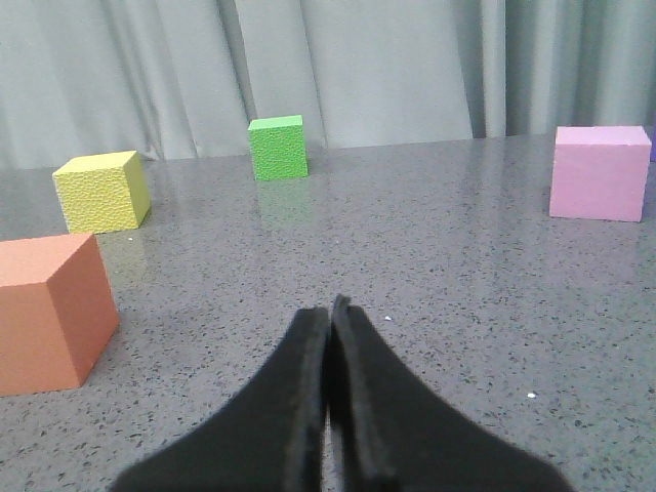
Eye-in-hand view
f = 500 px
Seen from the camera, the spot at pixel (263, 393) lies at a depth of 8cm.
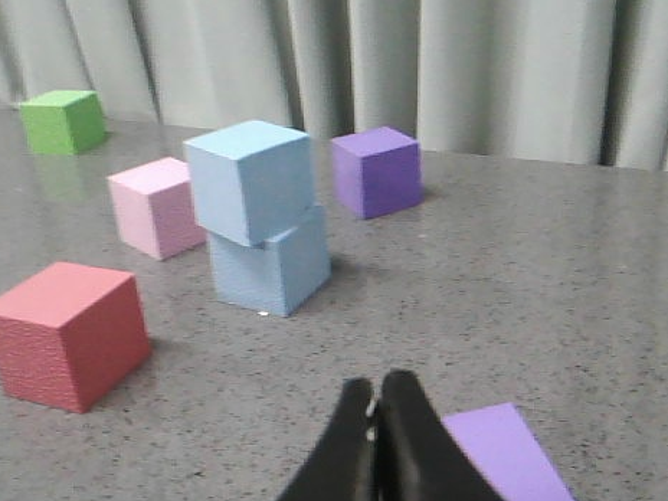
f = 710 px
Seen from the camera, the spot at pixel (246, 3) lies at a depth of 80cm.
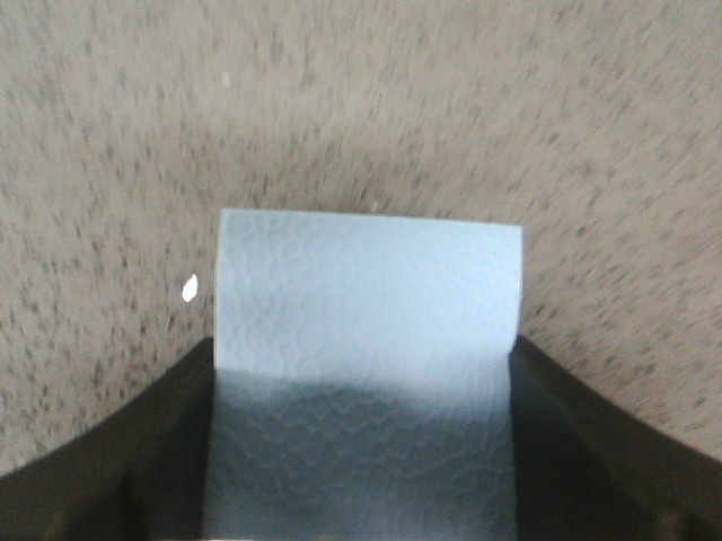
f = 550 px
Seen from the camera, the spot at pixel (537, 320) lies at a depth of 19cm.
